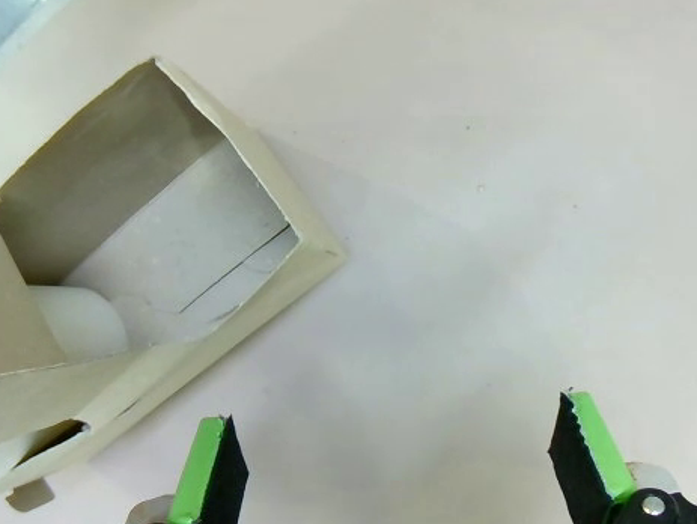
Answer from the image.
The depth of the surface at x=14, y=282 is six inches.
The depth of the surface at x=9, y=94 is twelve inches.
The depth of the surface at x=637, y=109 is nine inches.
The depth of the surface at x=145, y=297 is ten inches.
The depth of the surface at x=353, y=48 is ten inches.
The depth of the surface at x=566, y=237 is nine inches.
